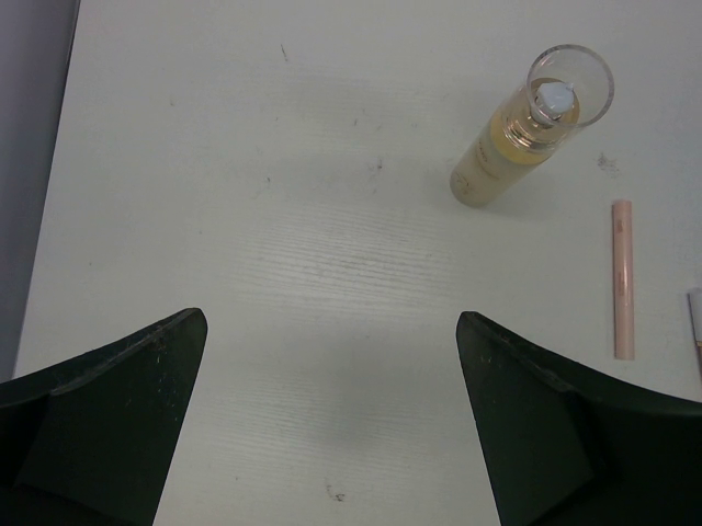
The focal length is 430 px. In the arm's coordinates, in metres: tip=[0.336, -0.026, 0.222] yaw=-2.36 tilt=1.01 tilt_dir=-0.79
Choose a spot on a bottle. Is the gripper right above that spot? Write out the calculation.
Bottle: at (566, 93)
Where the gripper would land: (340, 322)
Gap right in the picture ≈ 0.112 m
Gap up in the picture ≈ 0.109 m
Picture right, in the arm's axes = (cos(yaw), sin(yaw)) = (cos(-2.36), sin(-2.36)) = (-0.710, -0.704)
Picture up, in the arm's axes = (-sin(yaw), cos(yaw)) = (0.704, -0.710)
Move = gap right × picture right + gap up × picture up = 0.112 × (-0.710, -0.704) + 0.109 × (0.704, -0.710) = (-0.003, -0.156) m
Goal = tip + move = (0.336, -0.026) + (-0.003, -0.156) = (0.333, -0.182) m
Distance to move = √((-0.003)² + (-0.156)²) = 0.156 m
Lined up (within 0.02 m)? 0.156 ≥ 0.02, so no
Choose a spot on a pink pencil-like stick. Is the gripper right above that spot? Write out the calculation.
Pink pencil-like stick: at (622, 207)
Where the gripper would land: (340, 322)
Gap right in the picture ≈ 0.234 m
Gap up in the picture ≈ 0.094 m
Picture right, in the arm's axes = (cos(yaw), sin(yaw)) = (cos(-2.36), sin(-2.36)) = (-0.710, -0.704)
Picture up, in the arm's axes = (-sin(yaw), cos(yaw)) = (0.704, -0.710)
Move = gap right × picture right + gap up × picture up = 0.234 × (-0.710, -0.704) + 0.094 × (0.704, -0.710) = (-0.100, -0.231) m
Goal = tip + move = (0.336, -0.026) + (-0.100, -0.231) = (0.236, -0.257) m
Distance to move = √((-0.100)² + (-0.231)²) = 0.252 m
Lined up (within 0.02 m)? 0.252 ≥ 0.02, so no
